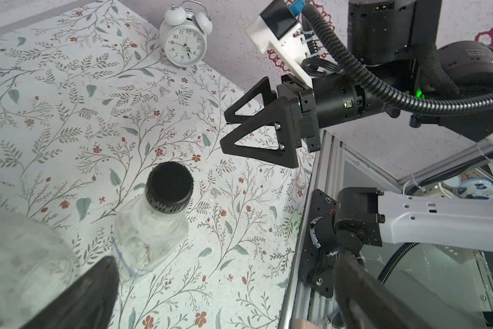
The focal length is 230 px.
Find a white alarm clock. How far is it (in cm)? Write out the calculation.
Pixel: (185, 28)
Edge pixels: (160, 25), (206, 38)
Apparent size = sqrt((206 - 160)**2 + (38 - 25)**2) = 48 px
Actual size ~ 10.6 cm
Depth = focal length * actual size / apparent size = 230 * 10.6 / 48 = 50.8 cm
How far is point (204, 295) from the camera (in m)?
0.342
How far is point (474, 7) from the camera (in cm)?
42.1
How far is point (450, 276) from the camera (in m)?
0.563
